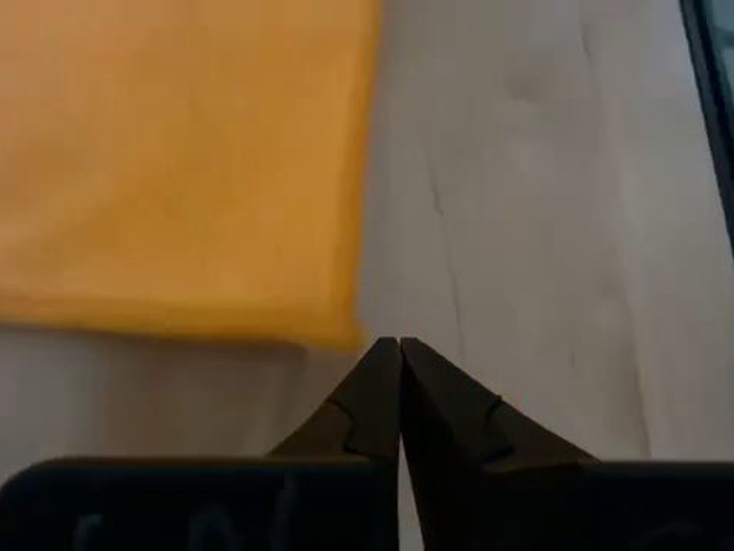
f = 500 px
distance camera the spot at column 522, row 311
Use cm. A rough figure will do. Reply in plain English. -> The distance from the camera to the spot at column 522, row 311 is 15 centimetres.
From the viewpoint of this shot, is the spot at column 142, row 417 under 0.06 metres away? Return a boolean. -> False
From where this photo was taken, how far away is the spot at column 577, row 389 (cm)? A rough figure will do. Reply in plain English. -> The estimated depth of the spot at column 577, row 389 from the camera is 15 centimetres.
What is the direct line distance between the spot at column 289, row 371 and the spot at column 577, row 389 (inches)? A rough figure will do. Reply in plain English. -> The direct distance between the spot at column 289, row 371 and the spot at column 577, row 389 works out to 3 inches.
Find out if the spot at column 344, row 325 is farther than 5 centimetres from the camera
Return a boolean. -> True
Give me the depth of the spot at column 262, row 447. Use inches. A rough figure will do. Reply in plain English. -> The camera sees the spot at column 262, row 447 at a depth of 4 inches.
